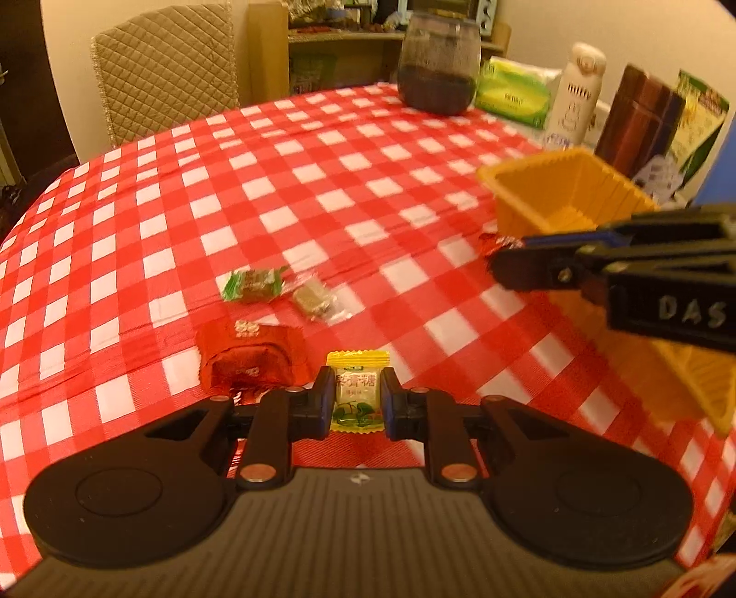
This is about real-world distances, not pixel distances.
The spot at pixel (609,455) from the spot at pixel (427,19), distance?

529 mm.

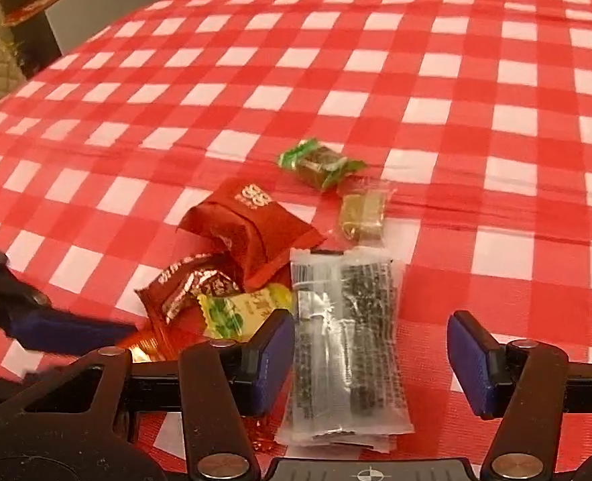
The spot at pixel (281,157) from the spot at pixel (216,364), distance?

190 mm.

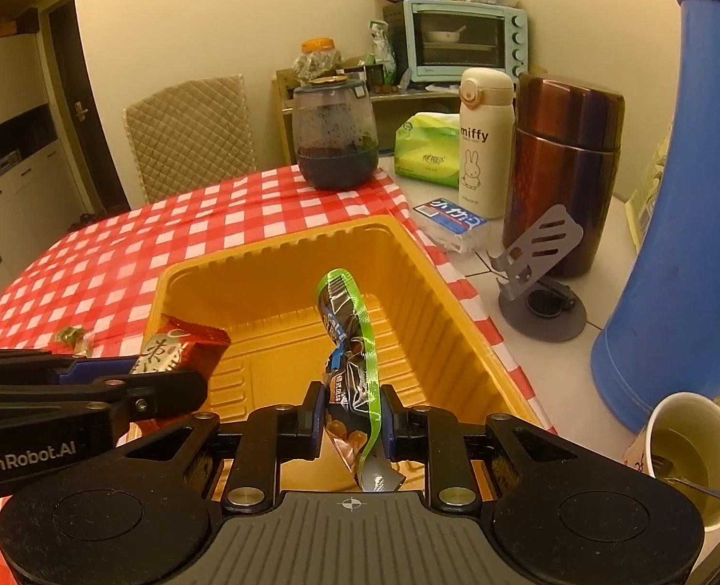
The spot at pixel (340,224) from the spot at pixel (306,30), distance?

1194 mm.

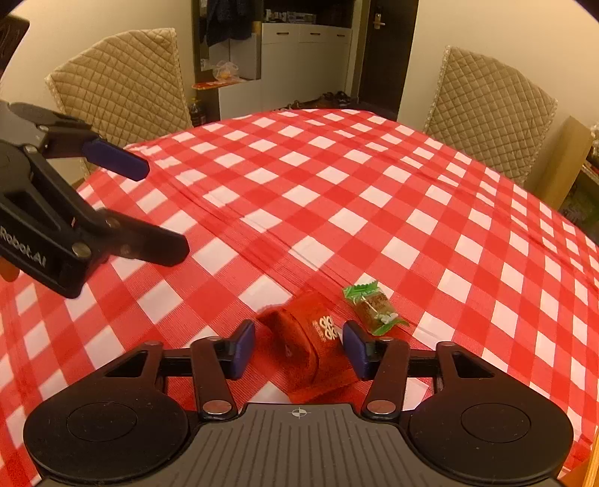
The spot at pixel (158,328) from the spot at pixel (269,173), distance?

185 mm.

